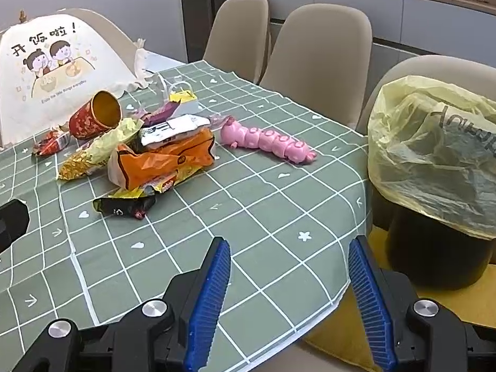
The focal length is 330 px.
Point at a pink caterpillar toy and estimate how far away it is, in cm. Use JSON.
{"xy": [235, 136], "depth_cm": 46.8}
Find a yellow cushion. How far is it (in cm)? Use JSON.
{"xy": [488, 302], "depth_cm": 43.4}
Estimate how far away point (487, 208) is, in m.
0.34
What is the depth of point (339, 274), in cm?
31.1
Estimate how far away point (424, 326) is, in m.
0.07
